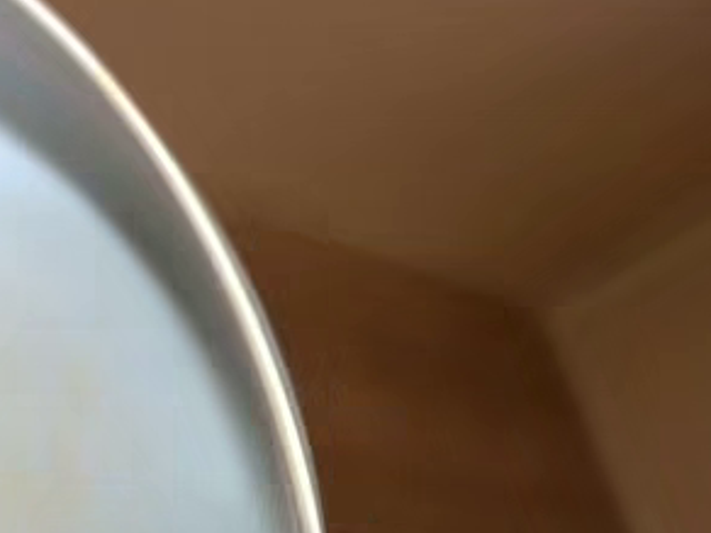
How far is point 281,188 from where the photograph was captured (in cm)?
57.9

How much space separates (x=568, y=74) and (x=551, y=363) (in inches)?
13.14

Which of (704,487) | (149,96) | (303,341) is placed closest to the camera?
(149,96)

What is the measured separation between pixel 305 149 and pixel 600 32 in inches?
8.21

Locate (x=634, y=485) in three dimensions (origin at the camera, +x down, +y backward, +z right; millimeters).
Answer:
(201, -725, 254)

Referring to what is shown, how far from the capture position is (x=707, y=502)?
26.94 inches

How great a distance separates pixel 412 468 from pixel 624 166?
0.307 m

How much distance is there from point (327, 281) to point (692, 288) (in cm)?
36.1

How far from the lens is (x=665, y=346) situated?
0.744 metres

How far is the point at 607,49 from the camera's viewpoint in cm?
54.1

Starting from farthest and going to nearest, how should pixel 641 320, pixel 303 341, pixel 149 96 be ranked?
pixel 641 320 → pixel 303 341 → pixel 149 96

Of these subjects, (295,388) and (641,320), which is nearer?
(295,388)

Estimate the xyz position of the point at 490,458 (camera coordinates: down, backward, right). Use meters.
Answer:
(0.152, -0.624, 0.106)

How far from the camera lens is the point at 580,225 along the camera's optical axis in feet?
2.353

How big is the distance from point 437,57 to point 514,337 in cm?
33.9

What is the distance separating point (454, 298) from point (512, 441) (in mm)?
138

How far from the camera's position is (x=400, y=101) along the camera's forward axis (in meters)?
0.534

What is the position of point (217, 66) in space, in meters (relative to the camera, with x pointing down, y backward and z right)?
(-0.119, -0.474, -0.083)

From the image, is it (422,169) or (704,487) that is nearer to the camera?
(422,169)

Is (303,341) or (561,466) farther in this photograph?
(561,466)

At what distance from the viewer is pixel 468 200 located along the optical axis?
648 millimetres

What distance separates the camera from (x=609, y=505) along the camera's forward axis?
0.723 m

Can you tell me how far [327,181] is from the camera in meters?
0.588
